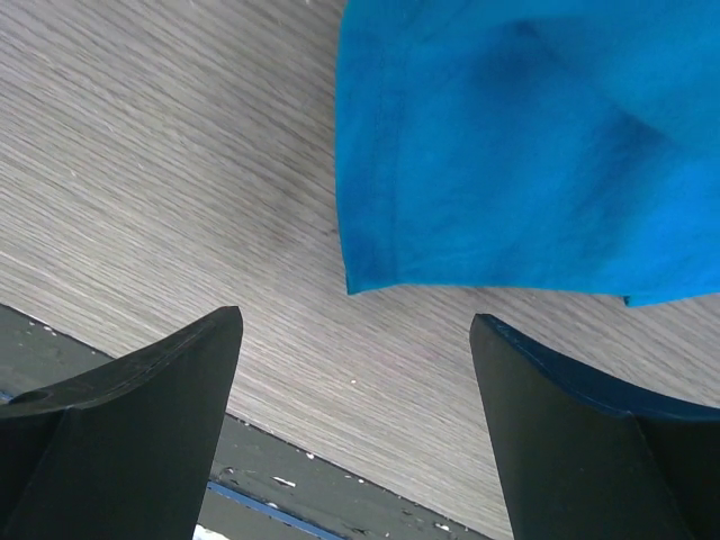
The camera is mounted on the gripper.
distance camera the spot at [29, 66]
135 mm.

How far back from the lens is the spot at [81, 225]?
165 mm.

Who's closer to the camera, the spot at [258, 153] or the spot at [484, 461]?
The spot at [258, 153].

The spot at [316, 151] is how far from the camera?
138 mm.

